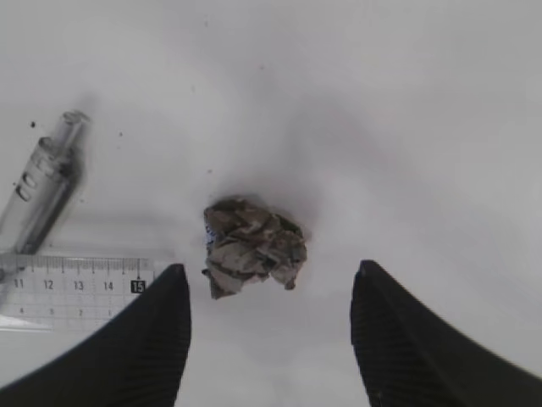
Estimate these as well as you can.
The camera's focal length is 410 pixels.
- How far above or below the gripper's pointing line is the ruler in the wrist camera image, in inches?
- down: 0.8 inches
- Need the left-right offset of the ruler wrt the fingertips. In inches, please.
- left: 3.0 inches
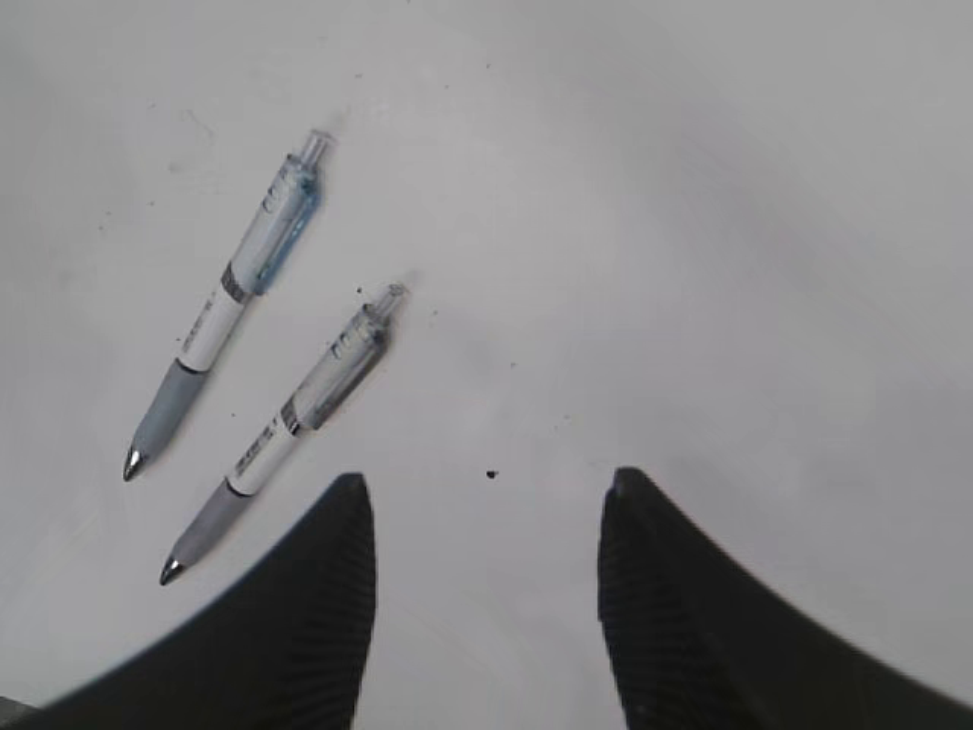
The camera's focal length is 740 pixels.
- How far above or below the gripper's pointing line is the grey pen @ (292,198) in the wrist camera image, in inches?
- up: 0.4 inches
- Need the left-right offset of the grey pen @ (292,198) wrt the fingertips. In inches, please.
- left: 2.4 inches
